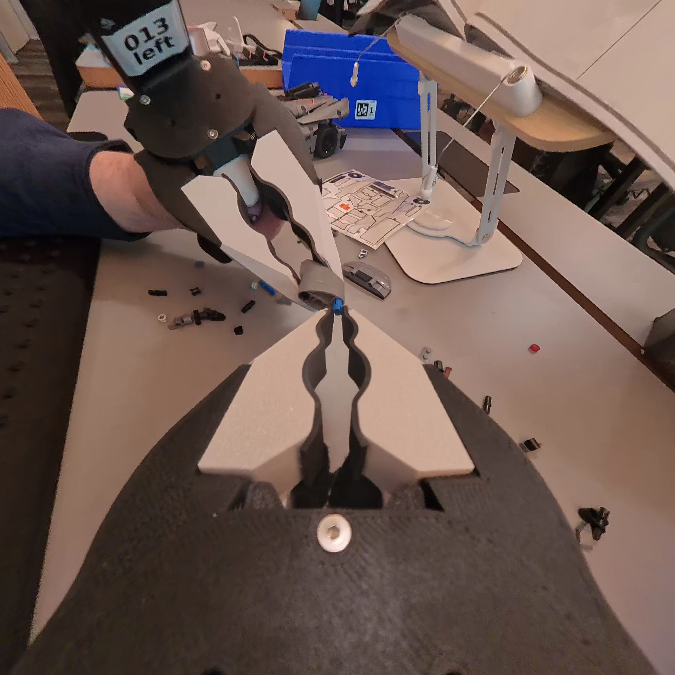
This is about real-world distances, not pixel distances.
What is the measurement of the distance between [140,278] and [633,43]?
16.27 inches

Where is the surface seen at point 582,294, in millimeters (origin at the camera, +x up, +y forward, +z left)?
(52, 340, -294)

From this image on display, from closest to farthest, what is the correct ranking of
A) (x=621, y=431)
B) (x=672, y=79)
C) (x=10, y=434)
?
(x=672, y=79)
(x=10, y=434)
(x=621, y=431)

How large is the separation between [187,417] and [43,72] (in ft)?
14.741

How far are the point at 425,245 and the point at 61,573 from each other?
424 millimetres

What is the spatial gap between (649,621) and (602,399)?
6.04 inches

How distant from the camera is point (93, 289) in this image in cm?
28.6

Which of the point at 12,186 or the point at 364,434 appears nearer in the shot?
the point at 364,434

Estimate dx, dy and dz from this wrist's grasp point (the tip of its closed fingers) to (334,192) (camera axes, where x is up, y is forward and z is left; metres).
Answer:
(0.203, 0.271, 0.006)

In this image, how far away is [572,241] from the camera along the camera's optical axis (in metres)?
0.402

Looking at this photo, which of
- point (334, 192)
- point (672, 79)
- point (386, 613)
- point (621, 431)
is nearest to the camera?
point (386, 613)

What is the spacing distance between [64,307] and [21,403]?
0.093 m

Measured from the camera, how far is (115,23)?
0.419 ft

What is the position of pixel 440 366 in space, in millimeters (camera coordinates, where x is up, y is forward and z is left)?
(-26, 256, -93)

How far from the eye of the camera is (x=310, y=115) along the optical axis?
0.441 metres

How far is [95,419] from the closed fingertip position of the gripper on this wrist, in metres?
0.207

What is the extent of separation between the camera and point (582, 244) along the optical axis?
0.401 meters

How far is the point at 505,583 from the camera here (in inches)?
1.73

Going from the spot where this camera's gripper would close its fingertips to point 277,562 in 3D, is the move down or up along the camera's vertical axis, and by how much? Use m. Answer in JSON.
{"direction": "down", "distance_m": 0.051}

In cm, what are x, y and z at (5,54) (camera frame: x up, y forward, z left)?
(275.7, 275.7, 323.6)

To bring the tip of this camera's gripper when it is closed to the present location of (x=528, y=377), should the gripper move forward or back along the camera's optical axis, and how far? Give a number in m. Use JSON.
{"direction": "forward", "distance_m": 0.113}

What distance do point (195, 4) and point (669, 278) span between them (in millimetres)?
1658

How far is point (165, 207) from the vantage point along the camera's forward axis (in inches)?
6.36

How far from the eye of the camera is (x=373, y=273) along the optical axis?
0.315 meters

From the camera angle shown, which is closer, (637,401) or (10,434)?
(10,434)

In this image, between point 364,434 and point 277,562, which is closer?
point 277,562

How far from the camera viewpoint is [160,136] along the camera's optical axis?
0.161 meters
